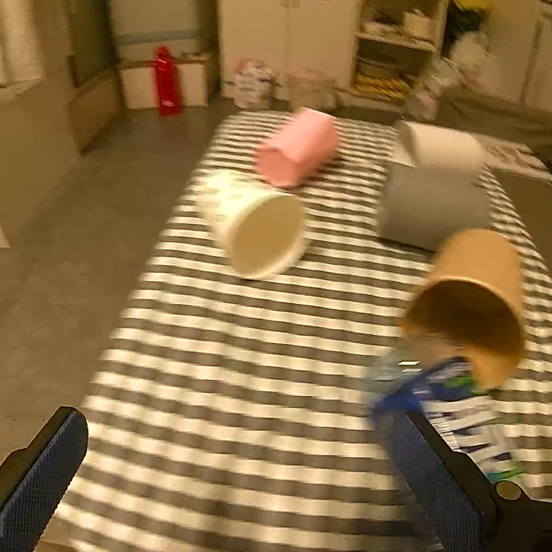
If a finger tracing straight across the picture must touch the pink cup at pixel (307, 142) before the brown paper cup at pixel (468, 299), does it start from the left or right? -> left
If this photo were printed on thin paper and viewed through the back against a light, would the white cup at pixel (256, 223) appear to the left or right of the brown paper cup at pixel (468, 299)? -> right
